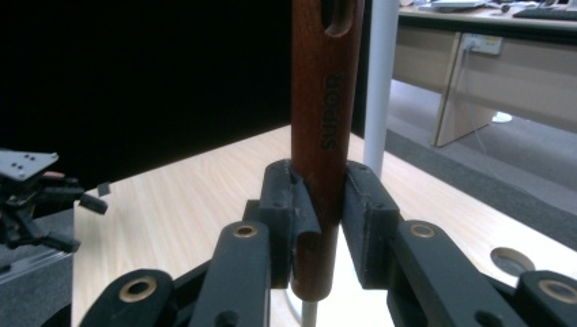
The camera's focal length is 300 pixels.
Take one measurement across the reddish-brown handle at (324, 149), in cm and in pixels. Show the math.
Actual span: about 1.6 cm
Opposite edges: (292, 149), (346, 150)
Span in pixels = sqrt((346 - 292)^2 + (150 - 149)^2) = 54 px
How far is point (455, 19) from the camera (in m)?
1.09
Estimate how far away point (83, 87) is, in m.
0.75
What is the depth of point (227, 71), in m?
0.91
